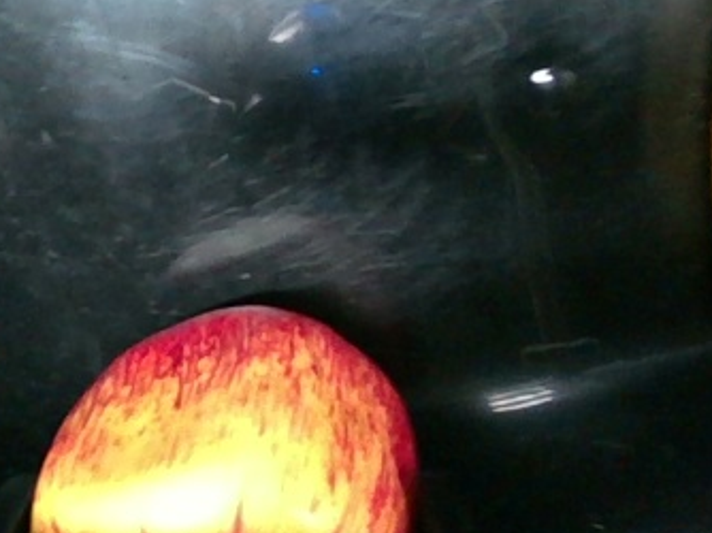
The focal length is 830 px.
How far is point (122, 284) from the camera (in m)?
0.179
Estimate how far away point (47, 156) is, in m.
0.173
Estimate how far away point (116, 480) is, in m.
0.127
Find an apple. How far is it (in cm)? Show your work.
Location: (224, 497)
Edges: (35, 503), (412, 503)
Apparent span = 412 - 35 = 377 px
Real span ≈ 6.0 cm
Distance = focal length × real span / apparent span = 830 × 6.0 / 377 = 13.2 cm
